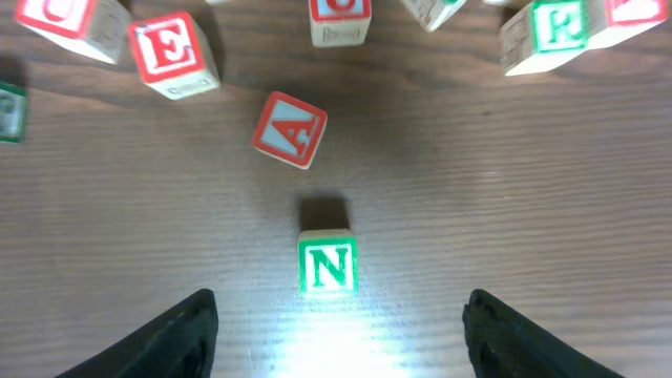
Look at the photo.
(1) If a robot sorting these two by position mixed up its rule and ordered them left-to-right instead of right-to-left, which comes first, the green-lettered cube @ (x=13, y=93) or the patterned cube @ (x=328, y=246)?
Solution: The green-lettered cube.
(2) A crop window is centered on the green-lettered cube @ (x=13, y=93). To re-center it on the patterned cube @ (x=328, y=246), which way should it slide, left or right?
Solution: Right.
